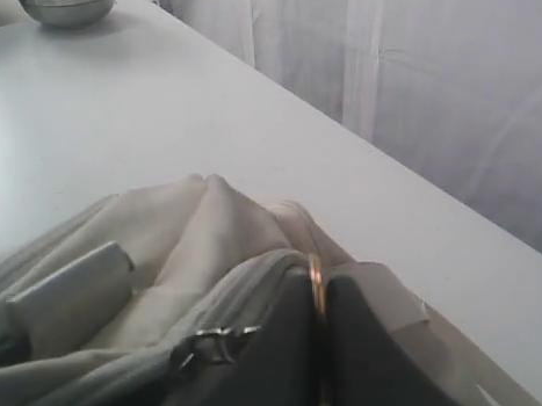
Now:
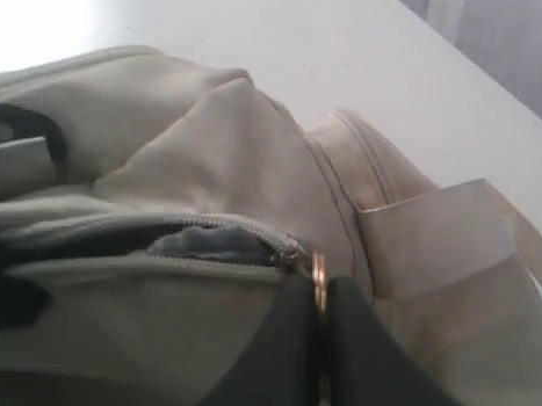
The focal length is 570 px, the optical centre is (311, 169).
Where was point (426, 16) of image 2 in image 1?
[341, 118]
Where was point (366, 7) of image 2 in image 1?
[287, 113]
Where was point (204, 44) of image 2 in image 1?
[133, 163]
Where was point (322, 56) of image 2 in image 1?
[253, 162]
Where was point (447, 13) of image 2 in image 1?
[360, 112]
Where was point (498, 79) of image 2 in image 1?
[417, 167]
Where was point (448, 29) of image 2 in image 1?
[363, 127]
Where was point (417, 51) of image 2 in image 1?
[343, 149]
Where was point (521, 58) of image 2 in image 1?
[435, 146]
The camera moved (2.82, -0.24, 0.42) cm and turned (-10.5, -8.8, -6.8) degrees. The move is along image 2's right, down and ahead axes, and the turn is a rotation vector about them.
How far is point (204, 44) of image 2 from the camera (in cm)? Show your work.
Same point in image 1: (133, 163)
Lens distortion: small
Without the rotation = (133, 163) rotated by (10.5, 8.8, 6.8) degrees = (231, 43)
Disparity in x = 231 - 204 = 27 px
Pixels from centre = 231 - 311 = -80 px
Depth = (focal length * move right - pixels from centre * move ahead) / disparity = (570 * 2.82 - (-80) * 0.42) / 27 = (1607.4 - (-33.6)) / 27 = 1641 / 27 = 60.8 cm
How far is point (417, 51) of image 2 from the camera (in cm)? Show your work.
Same point in image 1: (343, 149)
Lens distortion: small
Without the rotation = (343, 149) rotated by (10.5, 8.8, 6.8) degrees = (443, 51)
Disparity in x = 443 - 417 = 26 px
Pixels from centre = 443 - 311 = 132 px
Depth = (focal length * move right - pixels from centre * move ahead) / disparity = (570 * 2.82 - 132 * 0.42) / 26 = (1607.4 - 55.44) / 26 = 1551.96 / 26 = 59.7 cm
